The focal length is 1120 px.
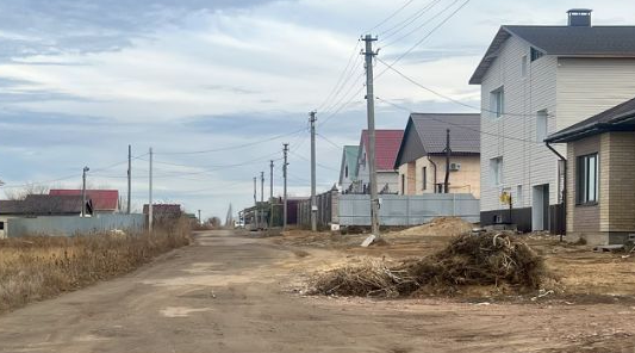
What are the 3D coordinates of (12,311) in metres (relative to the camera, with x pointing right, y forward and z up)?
(-5.06, 18.37, -2.27)

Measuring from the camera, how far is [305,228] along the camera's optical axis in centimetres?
7974

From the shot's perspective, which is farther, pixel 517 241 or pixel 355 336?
pixel 517 241

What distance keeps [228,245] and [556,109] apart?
64.2ft

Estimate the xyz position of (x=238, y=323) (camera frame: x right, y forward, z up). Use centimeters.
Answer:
(-114, 1623, -210)

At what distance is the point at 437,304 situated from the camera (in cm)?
1987

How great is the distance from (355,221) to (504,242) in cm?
4123

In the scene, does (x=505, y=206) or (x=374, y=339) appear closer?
(x=374, y=339)

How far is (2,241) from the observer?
47900 mm

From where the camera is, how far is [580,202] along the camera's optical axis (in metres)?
35.7

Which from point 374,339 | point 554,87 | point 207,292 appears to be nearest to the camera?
point 374,339

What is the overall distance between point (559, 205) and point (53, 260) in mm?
18226

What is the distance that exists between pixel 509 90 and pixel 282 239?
825 inches

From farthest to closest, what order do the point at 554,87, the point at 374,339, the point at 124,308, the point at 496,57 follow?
1. the point at 496,57
2. the point at 554,87
3. the point at 124,308
4. the point at 374,339

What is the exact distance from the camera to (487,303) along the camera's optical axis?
19.7 metres

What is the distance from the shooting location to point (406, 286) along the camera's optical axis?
21.8 metres

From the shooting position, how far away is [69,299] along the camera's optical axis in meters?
21.1

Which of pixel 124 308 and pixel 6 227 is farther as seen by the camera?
pixel 6 227

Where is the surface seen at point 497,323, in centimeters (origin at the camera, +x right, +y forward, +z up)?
(248, 1633, -204)

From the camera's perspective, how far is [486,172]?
51.6 meters

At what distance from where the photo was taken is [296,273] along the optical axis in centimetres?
2816

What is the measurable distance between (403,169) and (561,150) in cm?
3667

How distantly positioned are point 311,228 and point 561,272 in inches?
1985
